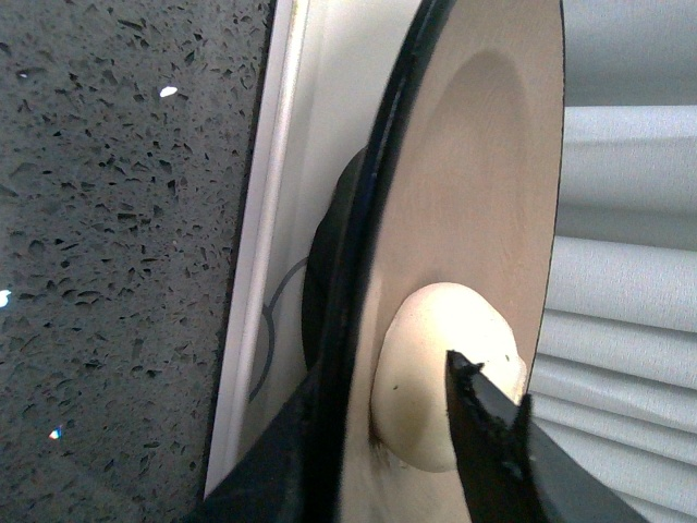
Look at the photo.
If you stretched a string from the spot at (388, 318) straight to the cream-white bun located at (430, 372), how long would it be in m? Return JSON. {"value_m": 0.021}
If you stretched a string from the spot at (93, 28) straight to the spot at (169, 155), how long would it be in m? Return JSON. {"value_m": 0.026}
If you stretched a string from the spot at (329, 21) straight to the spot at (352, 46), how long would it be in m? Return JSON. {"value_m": 0.015}
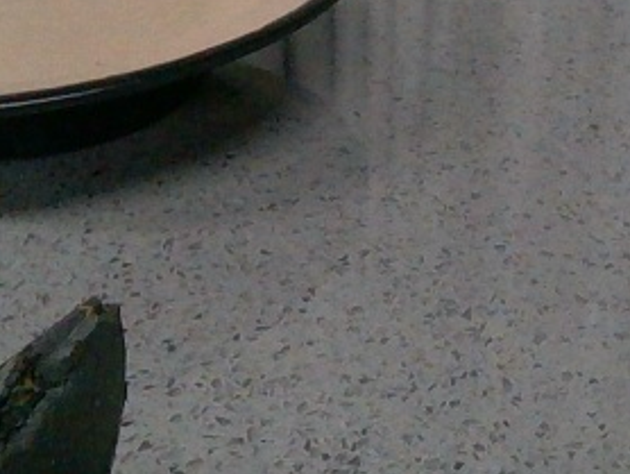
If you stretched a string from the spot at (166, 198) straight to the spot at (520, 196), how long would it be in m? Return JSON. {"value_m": 0.101}
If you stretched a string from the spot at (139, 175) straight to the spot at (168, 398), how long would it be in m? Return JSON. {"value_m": 0.090}
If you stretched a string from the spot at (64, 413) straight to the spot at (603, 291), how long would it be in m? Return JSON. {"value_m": 0.164}
